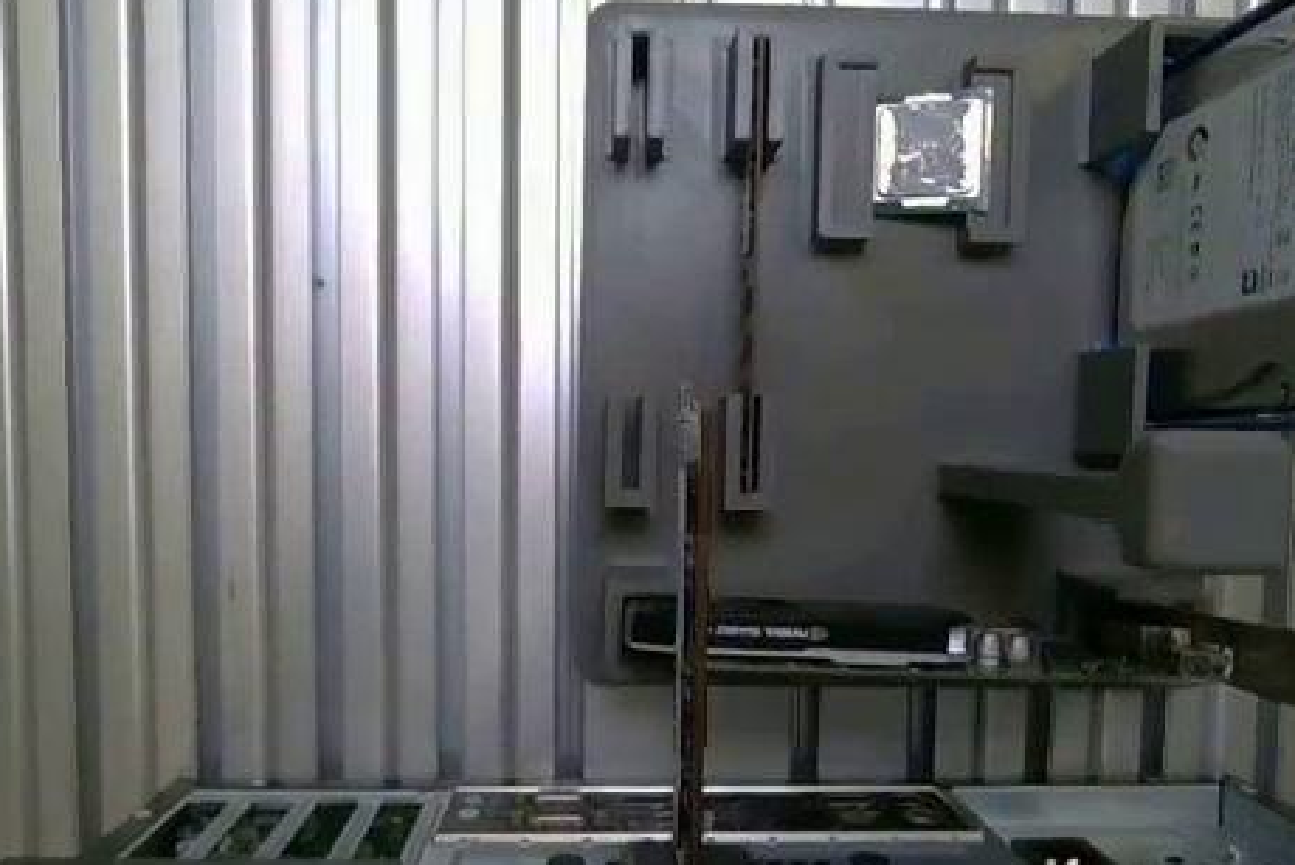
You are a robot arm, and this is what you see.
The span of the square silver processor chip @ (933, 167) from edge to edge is 3.3 cm.
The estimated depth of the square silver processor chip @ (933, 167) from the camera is 33.9 cm.
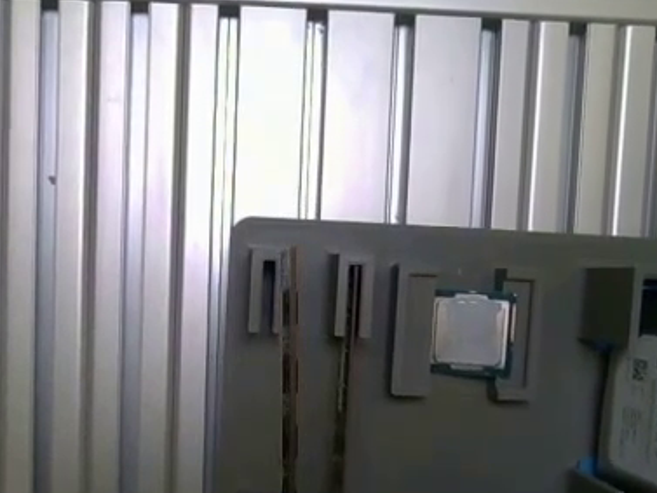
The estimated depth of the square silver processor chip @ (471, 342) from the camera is 29.9 cm.
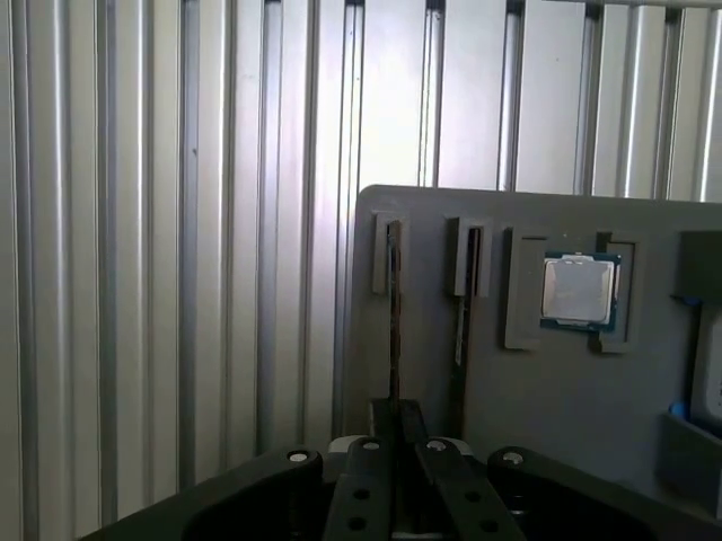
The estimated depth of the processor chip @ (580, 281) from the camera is 20.8 cm.
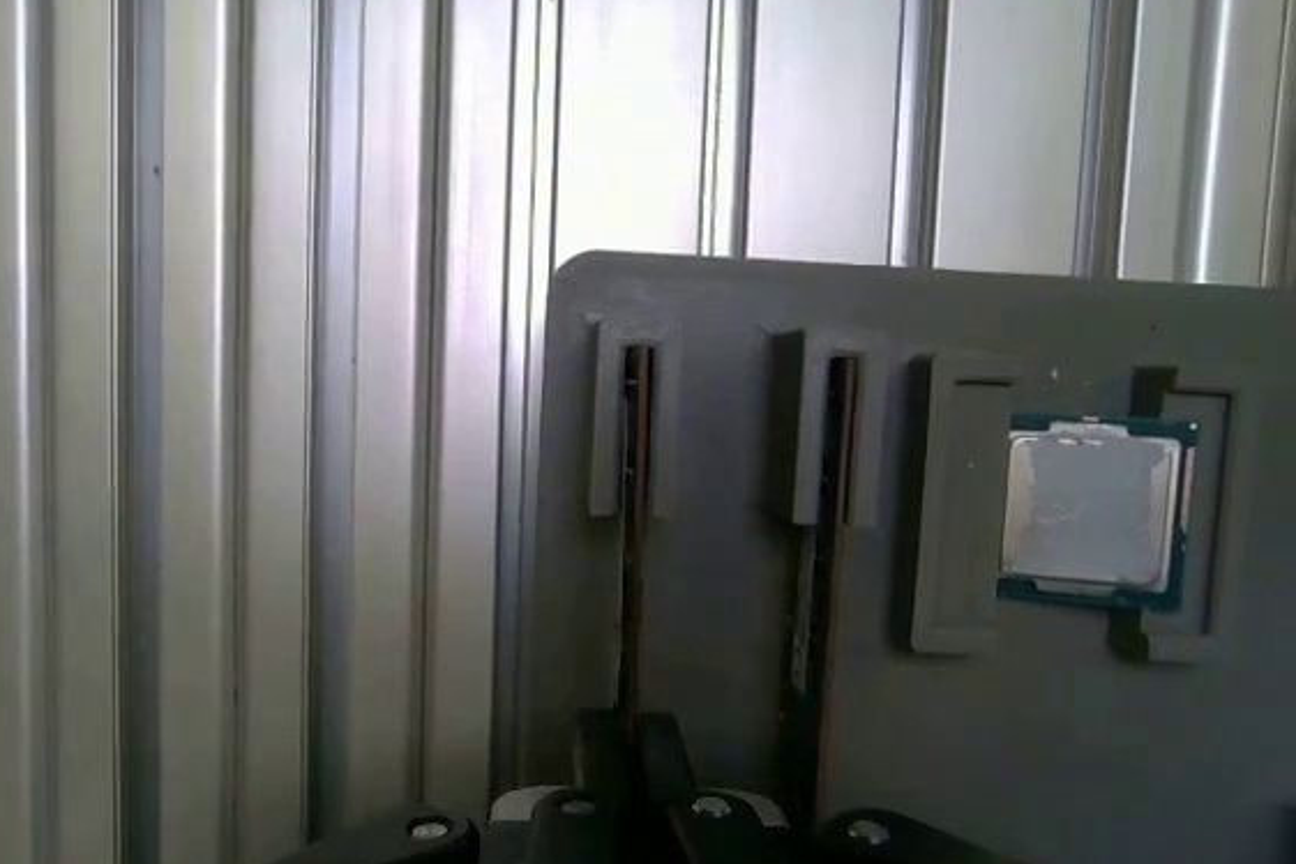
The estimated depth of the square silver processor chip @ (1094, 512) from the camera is 17.4 cm.
